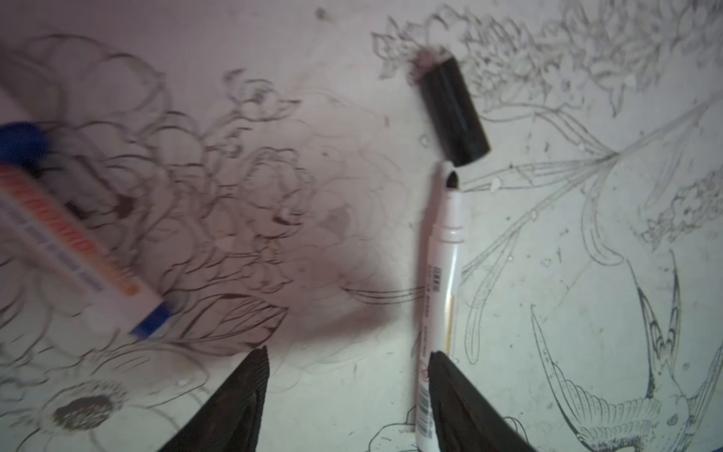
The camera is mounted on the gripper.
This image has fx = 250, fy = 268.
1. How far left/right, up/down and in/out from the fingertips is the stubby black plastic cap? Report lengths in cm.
3.9 right, 7.9 up, 3.5 forward
